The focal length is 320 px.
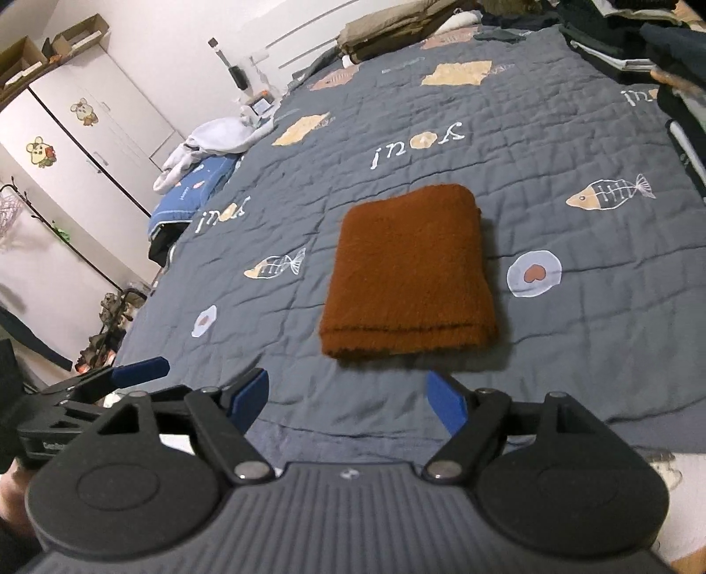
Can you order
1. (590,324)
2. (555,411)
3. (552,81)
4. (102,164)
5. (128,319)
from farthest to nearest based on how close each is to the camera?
(128,319) > (102,164) > (552,81) > (590,324) > (555,411)

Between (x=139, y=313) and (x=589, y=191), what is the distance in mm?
1033

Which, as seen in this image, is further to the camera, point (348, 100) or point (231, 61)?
point (231, 61)

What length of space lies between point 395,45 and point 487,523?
156.9 centimetres

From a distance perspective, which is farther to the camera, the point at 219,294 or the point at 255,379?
the point at 219,294

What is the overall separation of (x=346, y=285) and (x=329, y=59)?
1.605 m

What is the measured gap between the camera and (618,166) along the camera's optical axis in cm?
32.0

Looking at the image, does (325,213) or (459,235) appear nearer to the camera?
(459,235)

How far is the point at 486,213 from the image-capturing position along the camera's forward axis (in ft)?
1.333

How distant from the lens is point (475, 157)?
1.582 ft

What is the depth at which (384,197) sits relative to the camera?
533 millimetres

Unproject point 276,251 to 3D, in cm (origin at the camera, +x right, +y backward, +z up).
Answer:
(-13.5, -58.9, 8.2)

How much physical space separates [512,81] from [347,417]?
771mm

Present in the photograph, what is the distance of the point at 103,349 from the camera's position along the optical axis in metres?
1.738

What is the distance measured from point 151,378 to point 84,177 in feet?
6.955

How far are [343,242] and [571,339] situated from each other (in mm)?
281

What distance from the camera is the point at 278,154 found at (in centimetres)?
88.9

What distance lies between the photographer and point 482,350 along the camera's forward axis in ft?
1.019

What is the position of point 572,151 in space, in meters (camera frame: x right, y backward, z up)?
(0.338, -0.380, 0.221)

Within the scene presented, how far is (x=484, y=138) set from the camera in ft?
1.628

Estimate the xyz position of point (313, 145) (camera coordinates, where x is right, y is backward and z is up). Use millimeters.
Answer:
(-98, -822, 410)

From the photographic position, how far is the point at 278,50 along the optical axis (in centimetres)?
149.5

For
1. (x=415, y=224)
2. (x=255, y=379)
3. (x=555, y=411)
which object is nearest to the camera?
(x=555, y=411)
